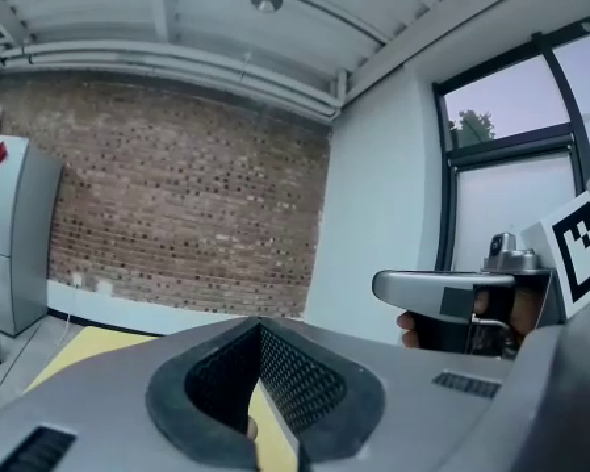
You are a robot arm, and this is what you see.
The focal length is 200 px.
- What is the depth value of the yellow tabletop located at (x=101, y=346)?
[A] 0.27 m
[B] 0.39 m
- B
- how far the point at (x=270, y=184) from the yellow tabletop located at (x=101, y=346)
[A] 2.79 m
[B] 1.70 m
- B
- What is the true 3D distance from the point at (x=104, y=104) to the point at (x=111, y=142)?
[A] 0.22 m
[B] 0.41 m
[C] 0.11 m
[D] 0.79 m
- B
- distance from camera to the point at (x=329, y=268)?
[A] 8.45 m
[B] 5.12 m
[C] 3.10 m
[D] 1.87 m
- D
- What is the depth value of the point at (x=262, y=153)?
[A] 2.50 m
[B] 1.76 m
- B
- How far is the point at (x=104, y=104) from me, looking through this camera?
[A] 0.49 m
[B] 1.03 m
- B
